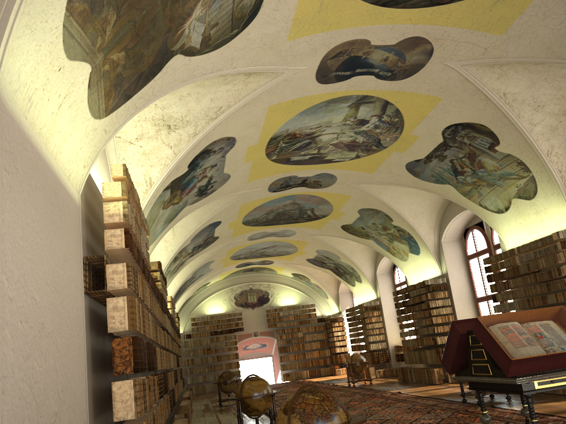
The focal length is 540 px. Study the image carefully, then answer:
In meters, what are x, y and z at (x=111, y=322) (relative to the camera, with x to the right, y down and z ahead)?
(-2.30, 1.48, 7.16)

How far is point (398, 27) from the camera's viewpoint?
10206mm

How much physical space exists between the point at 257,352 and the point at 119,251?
3240 cm

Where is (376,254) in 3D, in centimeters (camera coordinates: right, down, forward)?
(491, 225, 2811)

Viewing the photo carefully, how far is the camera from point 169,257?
19.1m

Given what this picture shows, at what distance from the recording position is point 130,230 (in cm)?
805

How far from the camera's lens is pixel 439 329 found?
65.5ft

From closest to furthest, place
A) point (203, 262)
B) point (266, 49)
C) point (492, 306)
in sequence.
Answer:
1. point (266, 49)
2. point (492, 306)
3. point (203, 262)

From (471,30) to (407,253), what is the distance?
1358 cm

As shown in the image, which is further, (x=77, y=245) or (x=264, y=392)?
(x=264, y=392)

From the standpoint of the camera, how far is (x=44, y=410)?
463cm

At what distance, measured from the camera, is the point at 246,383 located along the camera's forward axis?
41.2 ft

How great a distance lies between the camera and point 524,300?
47.6 ft

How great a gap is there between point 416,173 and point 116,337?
10.8 m

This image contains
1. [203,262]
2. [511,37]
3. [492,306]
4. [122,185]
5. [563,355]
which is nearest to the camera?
[563,355]

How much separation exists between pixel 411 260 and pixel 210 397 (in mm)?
13864

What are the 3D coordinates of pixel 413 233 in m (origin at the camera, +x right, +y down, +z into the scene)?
(5.14, 0.86, 21.12)

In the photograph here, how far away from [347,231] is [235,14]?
56.8 feet

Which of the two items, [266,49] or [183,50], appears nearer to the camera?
[183,50]

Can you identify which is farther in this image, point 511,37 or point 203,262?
point 203,262

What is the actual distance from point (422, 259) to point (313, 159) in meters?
8.06

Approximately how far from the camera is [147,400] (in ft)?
26.4

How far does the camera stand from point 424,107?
1337cm
